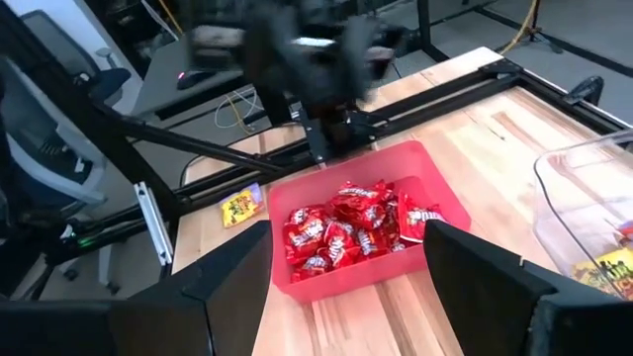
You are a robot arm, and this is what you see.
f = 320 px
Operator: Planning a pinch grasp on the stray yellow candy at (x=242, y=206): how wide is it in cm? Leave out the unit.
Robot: 8.1
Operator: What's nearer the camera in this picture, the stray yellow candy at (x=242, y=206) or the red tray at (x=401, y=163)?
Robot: red tray
